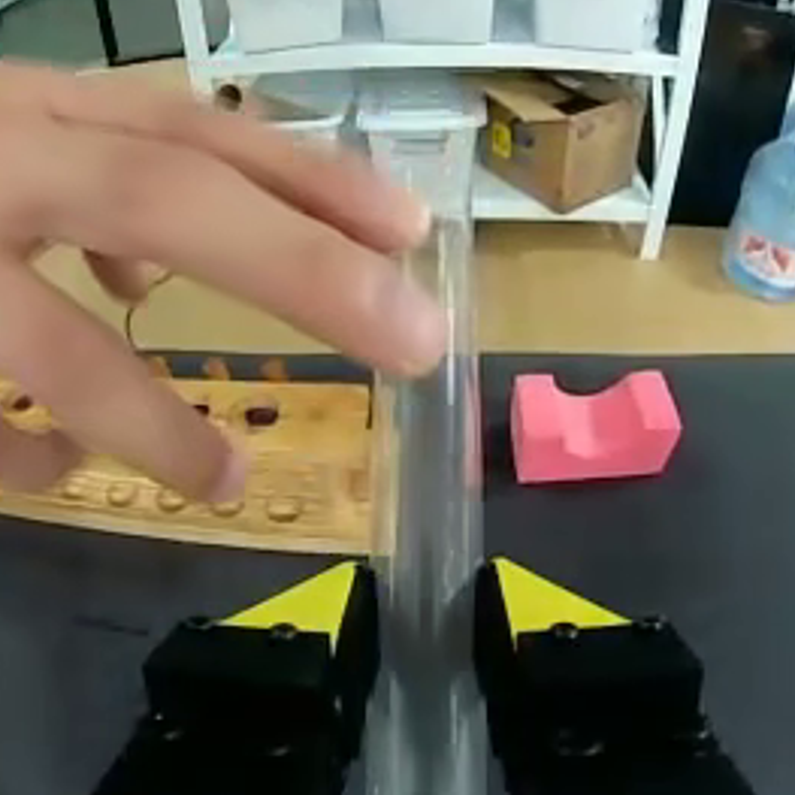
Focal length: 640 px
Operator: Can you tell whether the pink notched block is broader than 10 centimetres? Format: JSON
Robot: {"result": false}
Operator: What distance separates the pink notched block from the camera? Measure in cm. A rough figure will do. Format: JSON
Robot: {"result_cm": 32}
